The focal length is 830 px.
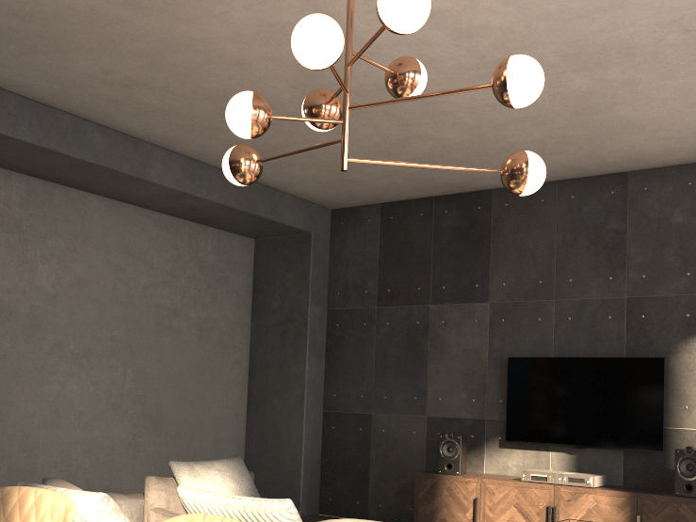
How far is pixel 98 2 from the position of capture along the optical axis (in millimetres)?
4298

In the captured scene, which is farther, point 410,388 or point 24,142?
point 410,388

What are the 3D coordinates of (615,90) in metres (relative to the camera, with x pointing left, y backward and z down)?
(-1.61, -5.23, -1.02)

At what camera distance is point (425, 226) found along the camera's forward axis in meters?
7.84

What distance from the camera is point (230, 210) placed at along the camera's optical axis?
7.36 metres

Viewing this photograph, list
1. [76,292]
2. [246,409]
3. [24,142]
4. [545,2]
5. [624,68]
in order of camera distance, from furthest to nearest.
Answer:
[246,409] > [76,292] > [24,142] > [624,68] > [545,2]

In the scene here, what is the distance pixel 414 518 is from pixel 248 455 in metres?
2.12

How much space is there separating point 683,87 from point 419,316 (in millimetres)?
3270

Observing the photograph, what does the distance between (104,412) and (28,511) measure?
4.93m

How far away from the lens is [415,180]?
7332mm

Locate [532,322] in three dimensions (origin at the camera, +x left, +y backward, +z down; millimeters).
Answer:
(-1560, -7084, 522)

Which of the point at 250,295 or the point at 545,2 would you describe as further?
the point at 250,295

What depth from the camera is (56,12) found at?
442cm

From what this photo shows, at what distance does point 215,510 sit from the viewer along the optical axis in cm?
275

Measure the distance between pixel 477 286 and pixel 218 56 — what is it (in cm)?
344

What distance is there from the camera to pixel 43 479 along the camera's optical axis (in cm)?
372

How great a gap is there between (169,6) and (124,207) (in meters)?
3.18

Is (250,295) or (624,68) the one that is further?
(250,295)

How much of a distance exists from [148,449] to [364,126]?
3.43 m

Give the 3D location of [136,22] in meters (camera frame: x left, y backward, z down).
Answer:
(1.12, -4.50, -1.25)

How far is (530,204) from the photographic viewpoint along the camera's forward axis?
7.28m

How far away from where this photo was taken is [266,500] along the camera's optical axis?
2649 millimetres

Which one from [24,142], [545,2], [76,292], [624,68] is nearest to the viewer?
[545,2]
